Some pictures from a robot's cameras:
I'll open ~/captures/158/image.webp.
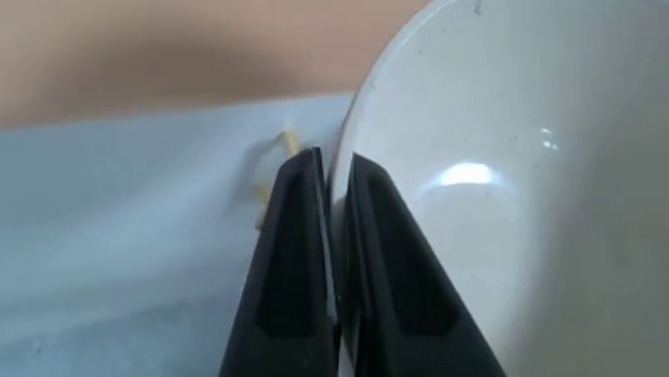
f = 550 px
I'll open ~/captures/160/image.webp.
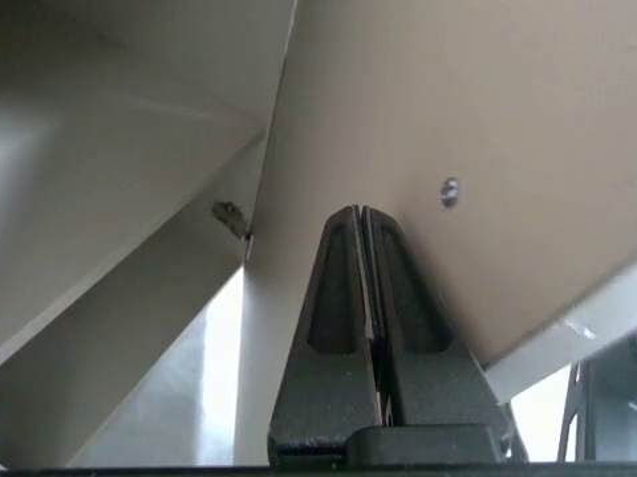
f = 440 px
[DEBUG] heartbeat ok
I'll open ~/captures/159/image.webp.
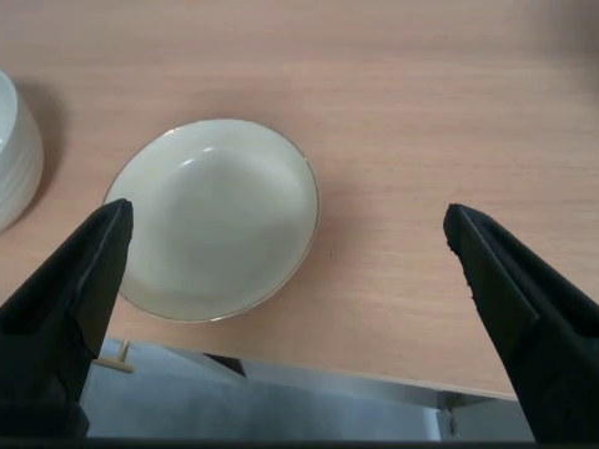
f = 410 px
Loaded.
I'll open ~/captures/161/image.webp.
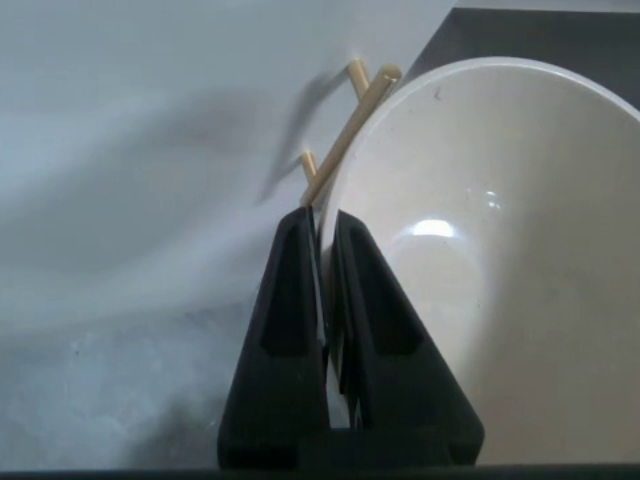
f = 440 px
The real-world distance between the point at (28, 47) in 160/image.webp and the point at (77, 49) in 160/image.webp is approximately 47mm.
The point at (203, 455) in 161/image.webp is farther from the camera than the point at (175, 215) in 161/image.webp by 399mm.
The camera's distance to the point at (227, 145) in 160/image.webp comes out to 467mm.
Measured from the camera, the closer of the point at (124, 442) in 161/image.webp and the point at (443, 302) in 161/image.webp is the point at (443, 302) in 161/image.webp.
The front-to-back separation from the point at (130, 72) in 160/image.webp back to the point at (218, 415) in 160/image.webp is 189mm.
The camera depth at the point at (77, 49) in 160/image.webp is 493mm.
